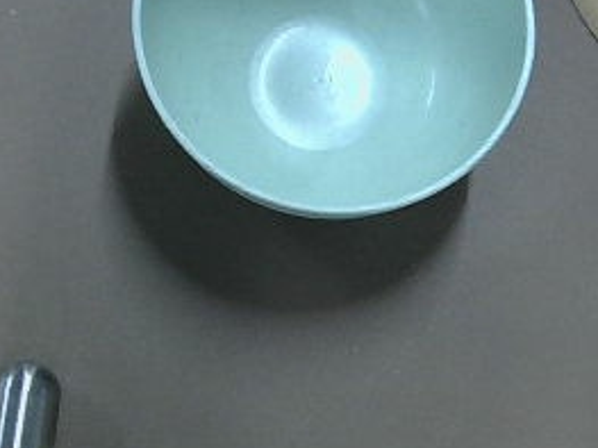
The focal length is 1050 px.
Input: Say the depth of the spot at (467, 7).
[A] 189 millimetres
[B] 382 millimetres
Output: [B] 382 millimetres
Input: Let me know the depth of the spot at (19, 358).
[A] 190 millimetres
[B] 373 millimetres
Output: [B] 373 millimetres
Input: Tell me which of the spot at (280, 205) and the spot at (489, 328) sits nearer to the lens.
[A] the spot at (280, 205)
[B] the spot at (489, 328)
Output: [A] the spot at (280, 205)
Input: I'd like the distance from the camera to the spot at (535, 1).
[A] 1652 millimetres
[B] 426 millimetres
[C] 838 millimetres
[D] 216 millimetres
Output: [B] 426 millimetres
Input: Does the spot at (521, 167) lie beyond 200 millimetres of the camera?
[A] Yes
[B] No
Output: [A] Yes
Input: I need the actual distance from the spot at (521, 167) to the spot at (258, 178), not the on-screen one.
[A] 106 millimetres
[B] 58 millimetres
Output: [A] 106 millimetres
Input: Estimate how far from the lens the spot at (258, 178) is.
[A] 620 millimetres
[B] 371 millimetres
Output: [B] 371 millimetres
Input: For the log: distance between the spot at (489, 328) and the spot at (467, 7)?
[A] 65 millimetres
[B] 36 millimetres
[C] 20 millimetres
[D] 116 millimetres
Output: [D] 116 millimetres
